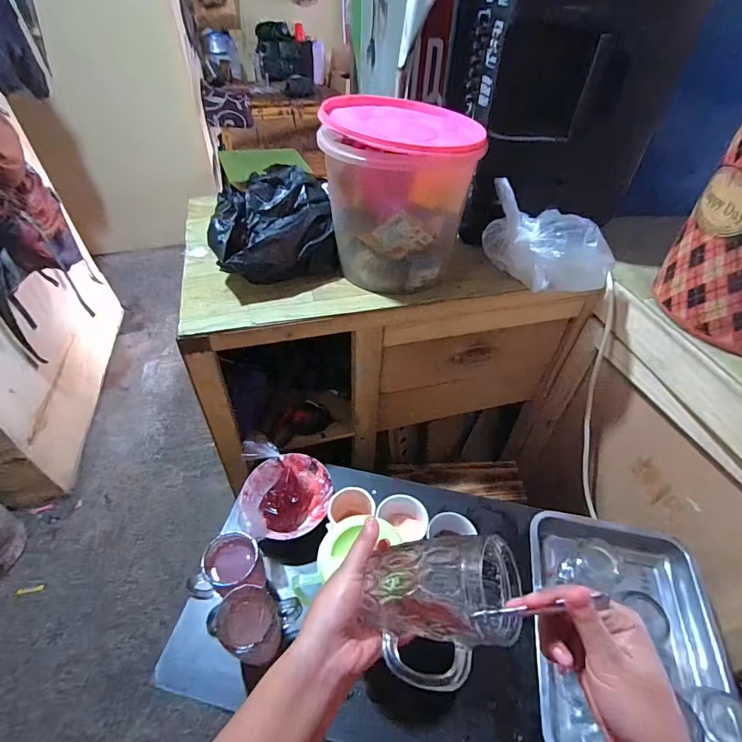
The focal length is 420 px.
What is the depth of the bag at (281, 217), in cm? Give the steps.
Edges: (207, 230), (334, 229)
Real span ≈ 22.7 cm
Span in the image = √((334 − 207)² + (230 − 229)²) = 127 px
Distance from the camera = focal length × real span / span in the image = 420 × 22.7 / 127 = 75.1 cm
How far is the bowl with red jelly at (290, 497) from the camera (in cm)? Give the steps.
Edges: (238, 496), (331, 496)
Real span ≈ 16.2 cm
Span in the image = 331 − 238 = 93 px
Distance from the camera = focal length × real span / span in the image = 420 × 16.2 / 93 = 73.2 cm
